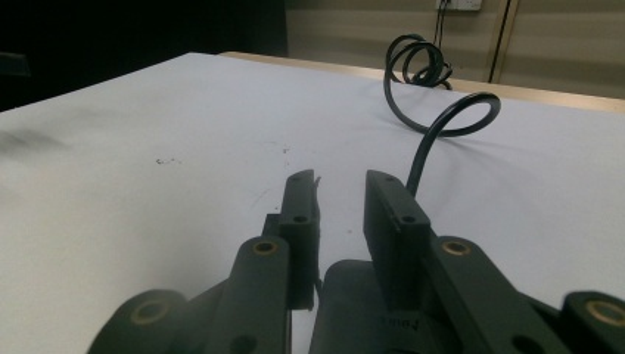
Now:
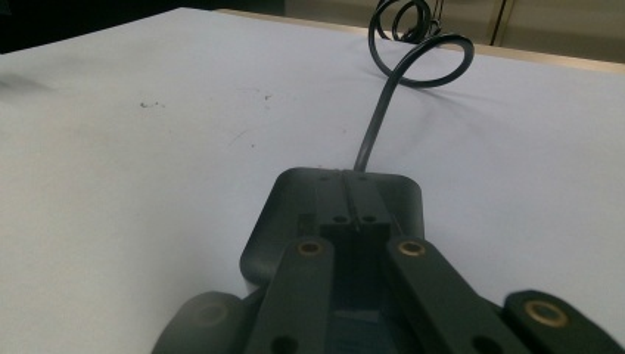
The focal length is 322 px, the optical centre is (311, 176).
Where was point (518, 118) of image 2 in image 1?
[548, 169]
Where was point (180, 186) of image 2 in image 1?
[205, 258]
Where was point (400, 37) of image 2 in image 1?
[411, 79]
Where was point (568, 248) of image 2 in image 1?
out of view
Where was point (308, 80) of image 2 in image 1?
[325, 130]
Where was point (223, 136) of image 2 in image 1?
[244, 197]
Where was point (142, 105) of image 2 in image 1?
[158, 162]
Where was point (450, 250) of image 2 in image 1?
hidden
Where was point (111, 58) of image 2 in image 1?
[124, 109]
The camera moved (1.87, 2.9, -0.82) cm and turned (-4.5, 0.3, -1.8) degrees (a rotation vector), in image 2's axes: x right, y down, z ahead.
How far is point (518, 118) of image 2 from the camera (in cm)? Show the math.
Same point in image 1: (548, 169)
Lens distortion: small
Without the rotation = (548, 169) rotated by (4.5, -0.3, 1.8) degrees = (547, 151)
Parallax in y = 151 − 118 = 33 px
Pixels from centre = 151 − 176 = -25 px
Depth = (focal length × move down − pixels from centre × move ahead) ÷ parallax = (322 × 2.9 − (-25) × (-0.82)) ÷ 33 = (933.8 − 20.5) ÷ 33 = 913.3 ÷ 33 = 27.7 cm
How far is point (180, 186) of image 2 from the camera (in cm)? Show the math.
Same point in image 1: (205, 258)
Lens distortion: small
Without the rotation = (205, 258) rotated by (4.5, -0.3, 1.8) degrees = (203, 228)
Parallax in y = 228 − 186 = 42 px
Pixels from centre = 228 − 176 = 52 px
Depth = (focal length × move down − pixels from centre × move ahead) ÷ parallax = (322 × 2.9 − 52 × (-0.82)) ÷ 42 = (933.8 − (-42.64)) ÷ 42 = 976.44 ÷ 42 = 23.2 cm
